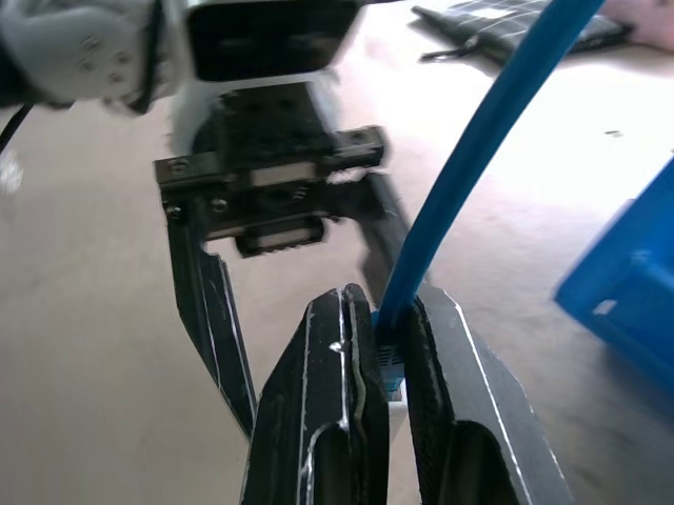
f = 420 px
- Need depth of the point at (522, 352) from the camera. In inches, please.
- 7.0 inches
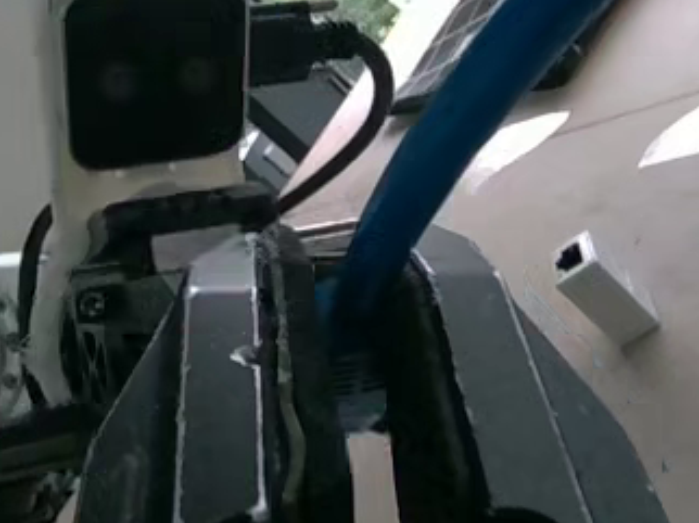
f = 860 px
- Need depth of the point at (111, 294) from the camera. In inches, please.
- 7.6 inches
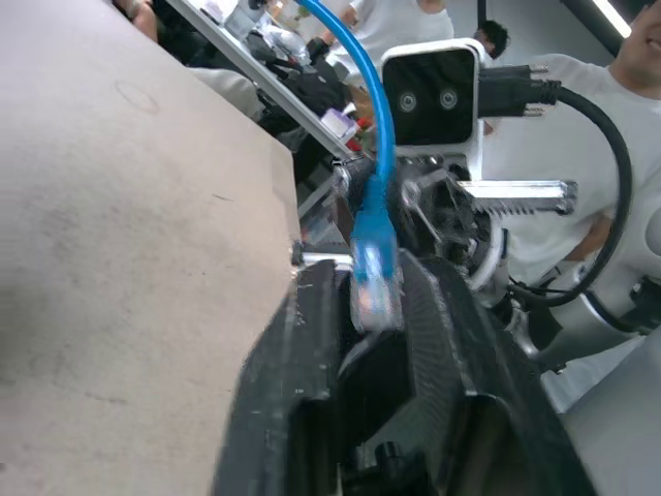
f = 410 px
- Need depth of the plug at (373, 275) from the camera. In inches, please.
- 3.3 inches
